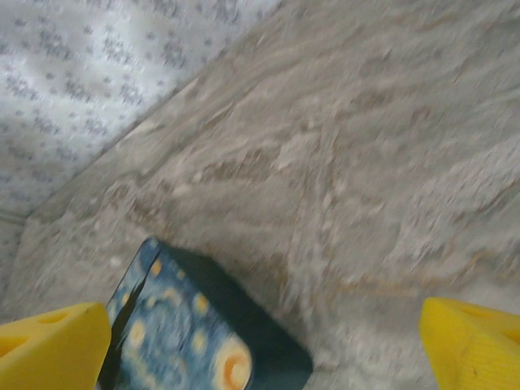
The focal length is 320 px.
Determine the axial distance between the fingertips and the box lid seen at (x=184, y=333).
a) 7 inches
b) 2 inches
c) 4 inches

c

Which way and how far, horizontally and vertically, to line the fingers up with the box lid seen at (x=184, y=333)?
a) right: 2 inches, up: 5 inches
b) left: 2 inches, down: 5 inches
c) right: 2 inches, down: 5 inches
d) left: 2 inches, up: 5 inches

b

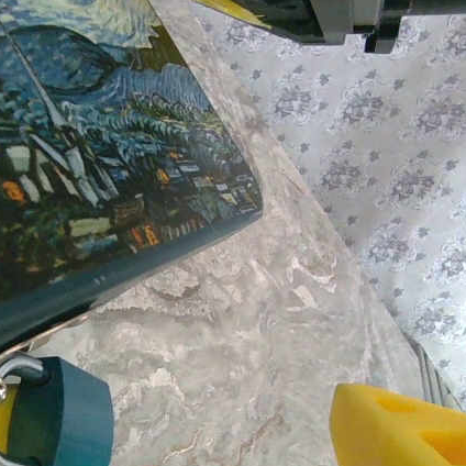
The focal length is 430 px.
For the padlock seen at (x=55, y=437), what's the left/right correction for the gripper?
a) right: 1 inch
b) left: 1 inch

b

